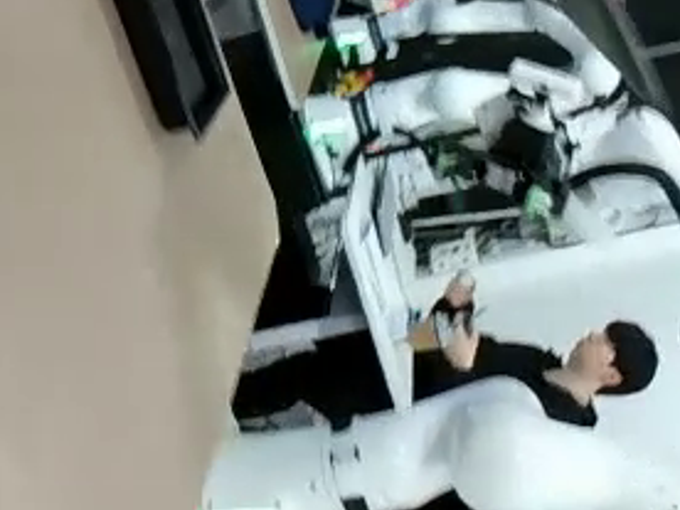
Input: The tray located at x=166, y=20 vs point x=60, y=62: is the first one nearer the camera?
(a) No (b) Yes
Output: (a) No
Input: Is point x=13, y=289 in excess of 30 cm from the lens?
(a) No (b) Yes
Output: (b) Yes
